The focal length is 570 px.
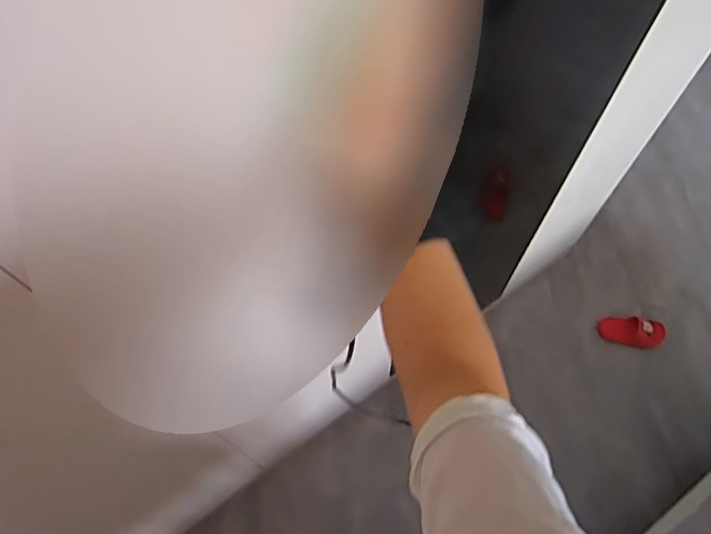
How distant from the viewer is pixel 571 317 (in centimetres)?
158.1

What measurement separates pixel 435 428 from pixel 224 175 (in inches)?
14.49

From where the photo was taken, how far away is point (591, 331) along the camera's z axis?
1.56m

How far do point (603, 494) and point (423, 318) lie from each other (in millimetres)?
1231

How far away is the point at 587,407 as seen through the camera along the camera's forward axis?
1483 mm

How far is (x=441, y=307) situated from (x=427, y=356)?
0.04 meters

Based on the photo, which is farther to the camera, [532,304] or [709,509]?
[532,304]

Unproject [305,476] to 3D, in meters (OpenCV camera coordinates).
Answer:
(-0.123, 0.519, 1.422)

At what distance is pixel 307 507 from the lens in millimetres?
1407

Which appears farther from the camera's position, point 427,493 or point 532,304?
point 532,304

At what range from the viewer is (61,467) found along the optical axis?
0.81 meters

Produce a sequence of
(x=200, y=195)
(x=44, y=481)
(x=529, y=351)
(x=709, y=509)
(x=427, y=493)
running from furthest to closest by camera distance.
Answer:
(x=529, y=351) > (x=709, y=509) > (x=44, y=481) > (x=200, y=195) > (x=427, y=493)

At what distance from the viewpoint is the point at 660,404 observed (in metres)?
1.54

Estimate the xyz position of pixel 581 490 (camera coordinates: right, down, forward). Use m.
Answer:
(0.550, 0.542, 1.394)

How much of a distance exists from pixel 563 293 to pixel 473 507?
1395mm

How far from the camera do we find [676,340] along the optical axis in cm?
163.3

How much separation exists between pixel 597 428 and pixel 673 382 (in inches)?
12.10

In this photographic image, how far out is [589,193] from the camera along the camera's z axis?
1.27 m

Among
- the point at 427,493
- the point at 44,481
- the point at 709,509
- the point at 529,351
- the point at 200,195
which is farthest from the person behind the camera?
the point at 529,351

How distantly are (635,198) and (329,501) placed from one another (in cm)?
123.4

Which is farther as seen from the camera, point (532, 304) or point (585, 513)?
point (532, 304)

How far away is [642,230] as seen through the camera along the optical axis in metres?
1.69

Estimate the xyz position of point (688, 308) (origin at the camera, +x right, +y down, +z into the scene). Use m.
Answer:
(0.954, 0.119, 1.641)
